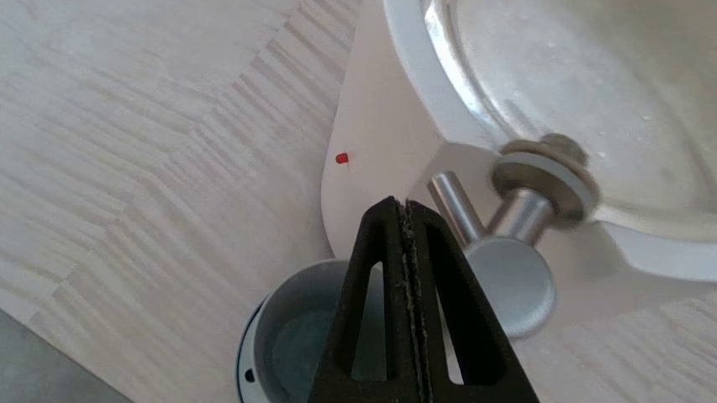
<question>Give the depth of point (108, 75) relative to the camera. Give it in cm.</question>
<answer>40.2 centimeters</answer>
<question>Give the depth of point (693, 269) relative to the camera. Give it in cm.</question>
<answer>16.3 centimeters</answer>
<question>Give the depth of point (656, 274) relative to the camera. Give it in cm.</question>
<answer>16.2 centimeters</answer>
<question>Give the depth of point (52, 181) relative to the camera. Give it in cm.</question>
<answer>37.0 centimeters</answer>
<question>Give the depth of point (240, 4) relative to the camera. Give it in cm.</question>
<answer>43.4 centimeters</answer>
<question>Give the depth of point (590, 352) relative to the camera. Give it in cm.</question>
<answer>37.1 centimeters</answer>
